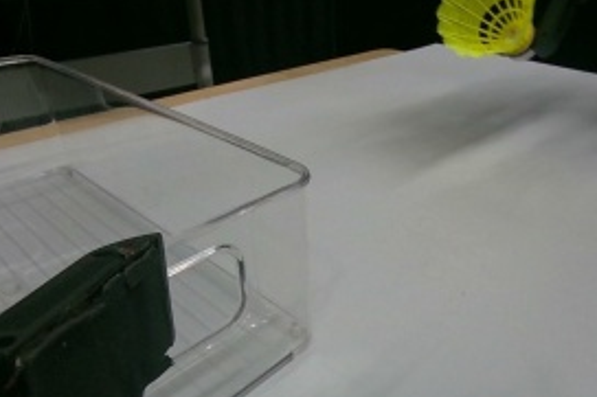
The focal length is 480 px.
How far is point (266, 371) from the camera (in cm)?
18.7
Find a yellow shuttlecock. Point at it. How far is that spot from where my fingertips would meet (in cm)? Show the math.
Where the fingertips would meet: pixel (403, 264), depth ≈ 11.2 cm
Yellow shuttlecock: pixel (488, 1), depth ≈ 30.6 cm
Forward = object depth − fingertip depth = 30.6 − 11.2 = 19.4 cm
Right of the fingertips ≈ 7.4 cm
Down from the fingertips ≈ -15.9 cm
Straight-line distance = √(forward² + right² + down²) = √(19.4² + 7.4² + (-15.9)²) = 26.2 cm
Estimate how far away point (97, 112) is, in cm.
26.6
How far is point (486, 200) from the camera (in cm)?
31.2
